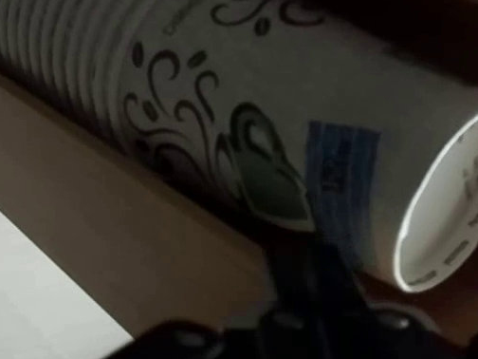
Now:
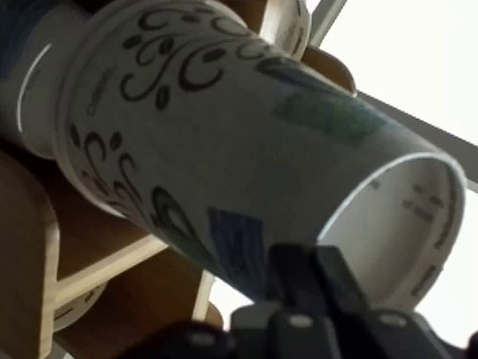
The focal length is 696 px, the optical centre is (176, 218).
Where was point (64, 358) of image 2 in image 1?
out of view
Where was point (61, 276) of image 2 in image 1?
out of view
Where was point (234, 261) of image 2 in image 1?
moved
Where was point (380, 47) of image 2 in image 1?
out of view
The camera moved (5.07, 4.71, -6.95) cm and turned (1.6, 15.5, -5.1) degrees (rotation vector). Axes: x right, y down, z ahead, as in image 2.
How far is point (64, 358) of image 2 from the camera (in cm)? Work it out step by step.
Match in image 1: out of view, so can't triangulate
Depth by eye ≈ 103.1 cm
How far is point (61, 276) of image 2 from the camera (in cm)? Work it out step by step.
Match in image 1: out of view, so can't triangulate
Depth by eye ≈ 27.2 cm
